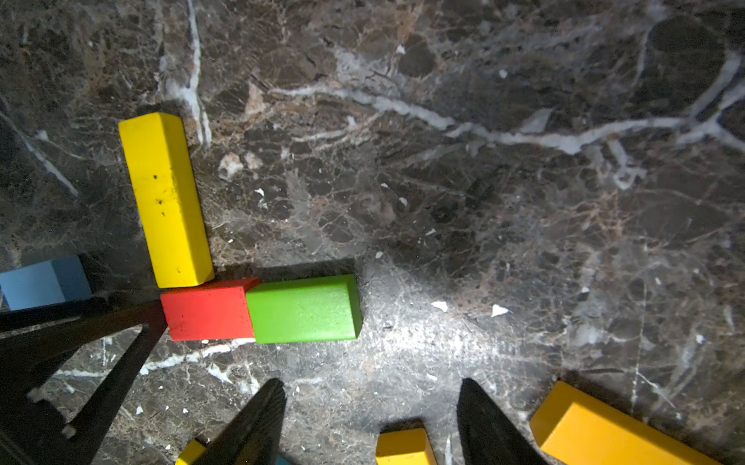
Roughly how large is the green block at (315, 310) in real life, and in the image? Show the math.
Actual size: about 6.2 cm
Edges: (250, 317), (359, 306)
Size in pixels = sqrt((359 - 250)^2 + (317 - 306)^2) = 110 px
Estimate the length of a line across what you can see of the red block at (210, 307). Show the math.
Actual size: about 3.2 cm
Edges: (209, 283), (213, 339)
Size in pixels = sqrt((213 - 209)^2 + (339 - 283)^2) = 56 px
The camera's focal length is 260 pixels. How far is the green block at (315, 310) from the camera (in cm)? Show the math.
Depth = focal length * actual size / size in pixels = 260 * 6.2 / 110 = 14.7 cm
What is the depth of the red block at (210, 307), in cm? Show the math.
Depth = focal length * actual size / size in pixels = 260 * 3.2 / 56 = 14.9 cm
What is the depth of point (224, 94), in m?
0.142
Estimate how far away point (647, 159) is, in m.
0.107
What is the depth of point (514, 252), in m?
0.124
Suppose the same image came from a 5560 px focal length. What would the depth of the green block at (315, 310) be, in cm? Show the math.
Depth = focal length * actual size / size in pixels = 5560 * 6.2 / 110 = 313.4 cm
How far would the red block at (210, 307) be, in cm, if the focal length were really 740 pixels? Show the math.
Depth = focal length * actual size / size in pixels = 740 * 3.2 / 56 = 42.3 cm
